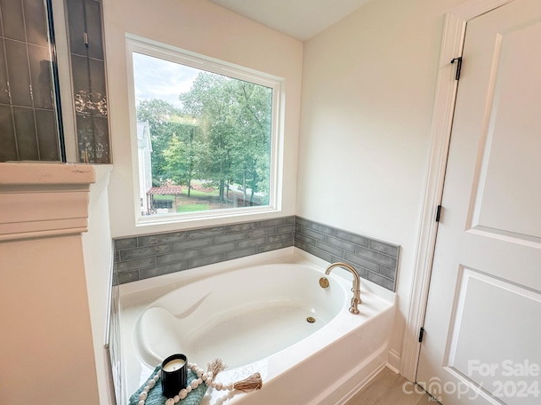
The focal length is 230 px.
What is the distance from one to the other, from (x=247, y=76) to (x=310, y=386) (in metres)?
2.22

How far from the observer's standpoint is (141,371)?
1.04 m

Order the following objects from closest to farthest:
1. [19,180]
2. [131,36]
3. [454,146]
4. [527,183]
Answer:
[19,180] → [527,183] → [454,146] → [131,36]

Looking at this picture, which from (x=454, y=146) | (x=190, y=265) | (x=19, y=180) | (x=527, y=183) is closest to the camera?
(x=19, y=180)

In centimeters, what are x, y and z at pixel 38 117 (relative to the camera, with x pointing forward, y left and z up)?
(105, 104, 38)

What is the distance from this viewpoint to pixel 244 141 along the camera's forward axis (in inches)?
80.9

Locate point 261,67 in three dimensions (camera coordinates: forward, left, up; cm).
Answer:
(189, 8, 113)

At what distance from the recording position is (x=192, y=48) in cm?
160

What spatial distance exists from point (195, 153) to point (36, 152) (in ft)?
2.96

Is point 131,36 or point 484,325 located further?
point 131,36

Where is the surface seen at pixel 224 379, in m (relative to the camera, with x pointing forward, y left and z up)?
(1.00, 0.20, -0.76)

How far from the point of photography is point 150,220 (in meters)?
1.70

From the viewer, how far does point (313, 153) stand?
6.79 ft

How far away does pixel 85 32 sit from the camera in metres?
1.27

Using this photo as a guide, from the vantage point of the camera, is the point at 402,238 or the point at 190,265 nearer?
the point at 402,238

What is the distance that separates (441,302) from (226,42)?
2.26 metres

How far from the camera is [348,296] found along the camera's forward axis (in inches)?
66.5

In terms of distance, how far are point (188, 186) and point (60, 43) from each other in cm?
104

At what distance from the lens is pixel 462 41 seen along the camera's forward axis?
115cm

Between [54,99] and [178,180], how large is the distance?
816 mm

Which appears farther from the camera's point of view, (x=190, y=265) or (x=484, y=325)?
(x=190, y=265)

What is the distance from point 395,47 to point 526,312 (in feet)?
5.21

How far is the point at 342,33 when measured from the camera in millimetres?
1717
